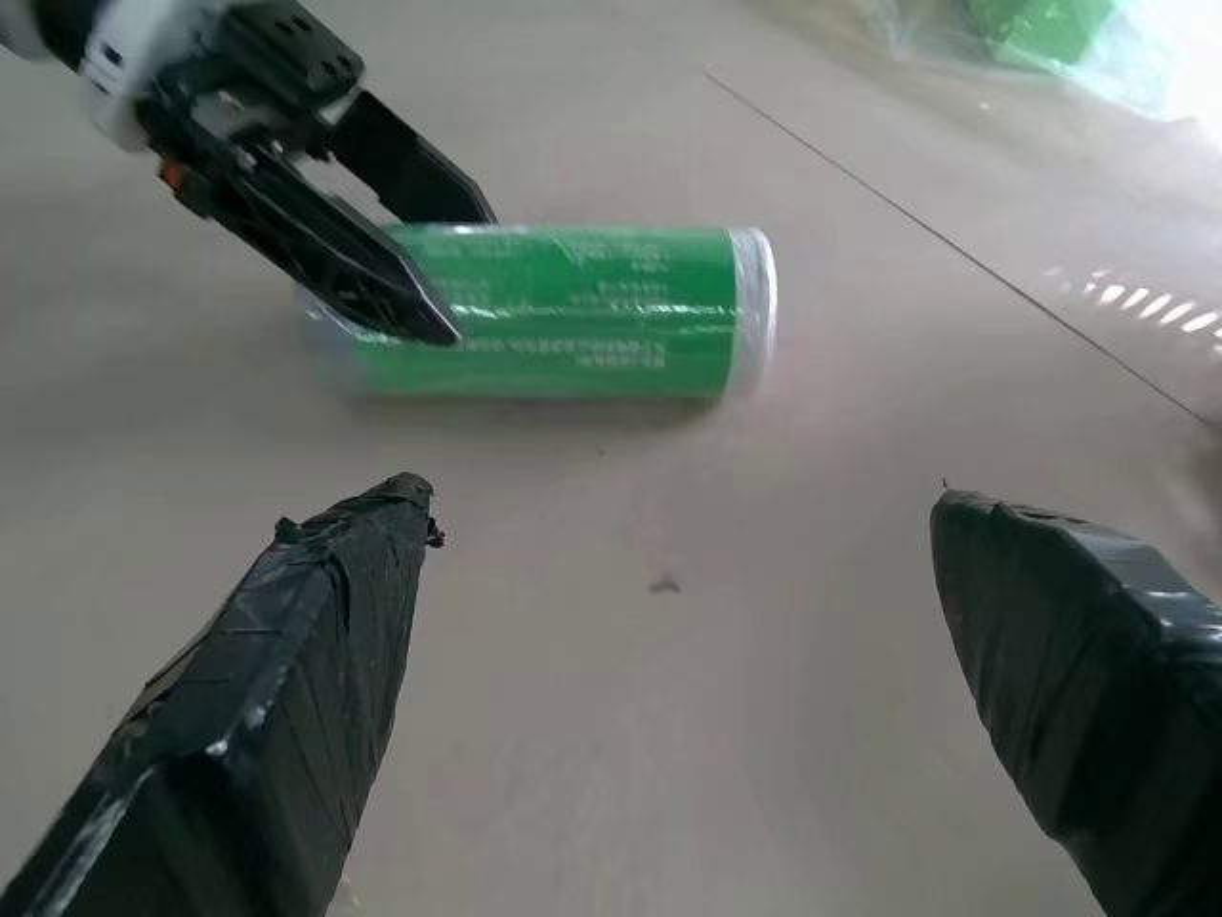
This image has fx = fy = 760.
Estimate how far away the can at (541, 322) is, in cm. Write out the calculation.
Real span ≈ 5.4 cm
Opposite edges: (540, 398), (544, 227)
Span in the image = √((544 - 540)² + (398 - 227)²) = 171 px
Depth = focal length × real span / span in the image = 760 × 5.4 / 171 = 24.0 cm
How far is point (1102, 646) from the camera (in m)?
0.067
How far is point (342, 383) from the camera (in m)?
0.238
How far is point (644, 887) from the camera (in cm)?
16.1
